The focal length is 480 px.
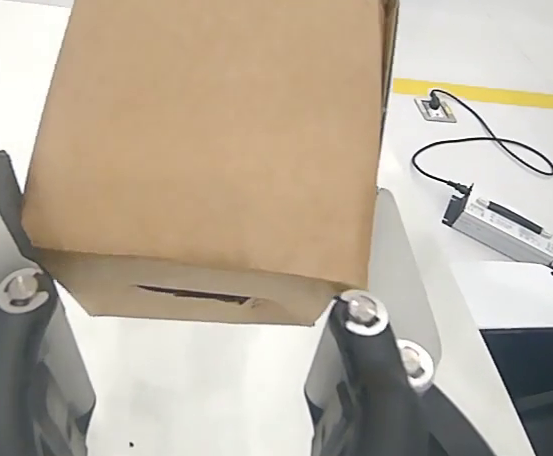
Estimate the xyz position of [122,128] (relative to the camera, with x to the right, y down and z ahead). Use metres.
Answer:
(-0.035, -0.023, 0.105)

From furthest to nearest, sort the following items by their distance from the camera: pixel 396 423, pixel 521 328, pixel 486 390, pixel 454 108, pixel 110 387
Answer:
pixel 454 108 > pixel 521 328 > pixel 486 390 > pixel 110 387 > pixel 396 423

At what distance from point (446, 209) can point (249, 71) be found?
137.9 cm

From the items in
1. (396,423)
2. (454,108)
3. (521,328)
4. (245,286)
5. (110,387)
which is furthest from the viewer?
(454,108)

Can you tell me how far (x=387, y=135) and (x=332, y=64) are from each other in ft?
5.024

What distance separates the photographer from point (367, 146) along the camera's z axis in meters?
0.112

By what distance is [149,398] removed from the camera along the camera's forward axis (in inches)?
11.86

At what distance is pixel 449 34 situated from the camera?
7.004ft

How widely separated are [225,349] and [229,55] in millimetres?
258

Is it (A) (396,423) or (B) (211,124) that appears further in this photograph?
(B) (211,124)

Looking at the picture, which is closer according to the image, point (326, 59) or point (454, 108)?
point (326, 59)

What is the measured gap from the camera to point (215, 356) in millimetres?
333

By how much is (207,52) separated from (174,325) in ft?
0.836

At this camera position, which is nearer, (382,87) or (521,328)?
(382,87)

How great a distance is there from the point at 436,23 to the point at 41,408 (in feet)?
7.983

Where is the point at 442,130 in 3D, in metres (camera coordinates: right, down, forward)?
(0.545, -0.324, 1.659)

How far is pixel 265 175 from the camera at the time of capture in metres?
0.105

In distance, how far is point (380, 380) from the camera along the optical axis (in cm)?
8.4

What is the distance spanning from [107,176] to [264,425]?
0.255m

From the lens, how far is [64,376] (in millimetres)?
85

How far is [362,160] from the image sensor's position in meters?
0.111

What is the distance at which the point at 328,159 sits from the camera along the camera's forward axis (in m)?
0.109

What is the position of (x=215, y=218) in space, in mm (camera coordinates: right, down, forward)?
(-13, -2, 100)
